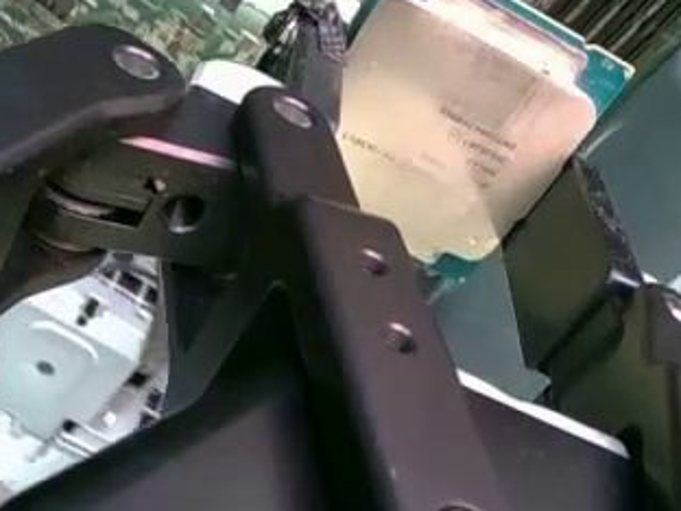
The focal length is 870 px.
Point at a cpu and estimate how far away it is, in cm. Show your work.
Pixel: (468, 112)
Edge pixels: (345, 56), (552, 178)
Size in pixels = √((552 − 345)² + (178 − 56)²) = 240 px
True size ≈ 4.3 cm
Depth = focal length × true size / size in pixels = 870 × 4.3 / 240 = 15.6 cm
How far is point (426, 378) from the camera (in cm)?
7.9
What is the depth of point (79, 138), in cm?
9.5
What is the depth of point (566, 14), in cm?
30.8
